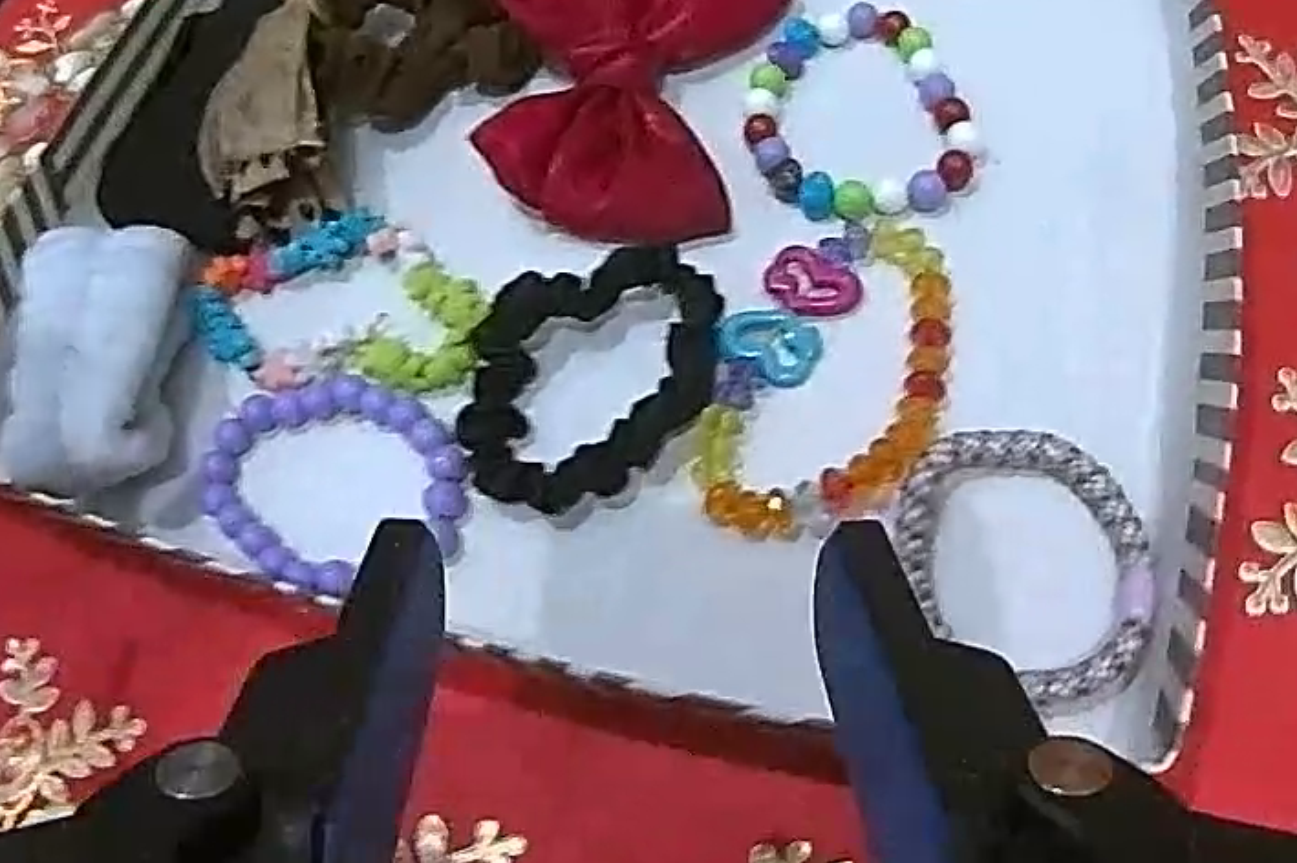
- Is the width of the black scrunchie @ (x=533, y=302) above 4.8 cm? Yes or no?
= yes
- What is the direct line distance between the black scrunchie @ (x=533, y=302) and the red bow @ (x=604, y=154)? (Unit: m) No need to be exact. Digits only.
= 0.05
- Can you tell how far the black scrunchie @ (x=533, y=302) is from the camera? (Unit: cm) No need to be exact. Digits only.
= 27
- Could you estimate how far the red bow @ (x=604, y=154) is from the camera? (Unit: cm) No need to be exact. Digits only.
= 29
